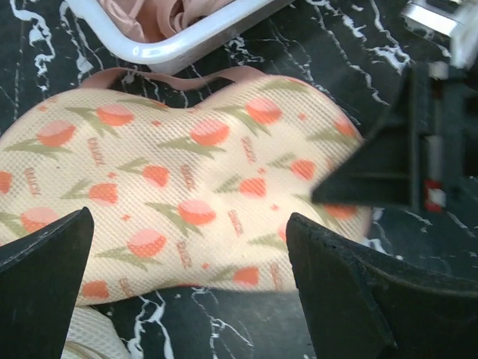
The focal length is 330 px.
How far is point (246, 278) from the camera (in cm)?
26.2
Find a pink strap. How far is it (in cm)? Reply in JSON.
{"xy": [241, 74], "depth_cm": 31.8}
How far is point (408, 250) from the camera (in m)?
0.289
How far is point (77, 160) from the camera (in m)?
0.269
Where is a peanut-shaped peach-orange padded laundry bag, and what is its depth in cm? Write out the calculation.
Position in the image: (192, 178)
Endpoints: (165, 105), (178, 284)
Size in pixels = √((178 - 165)² + (284 - 105)²) = 179 px
Physical size ≈ 15.1 cm
Distance = focal length × physical size / size in pixels = 330 × 15.1 / 179 = 27.8 cm
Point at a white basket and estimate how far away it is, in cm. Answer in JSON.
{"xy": [167, 55], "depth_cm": 21.3}
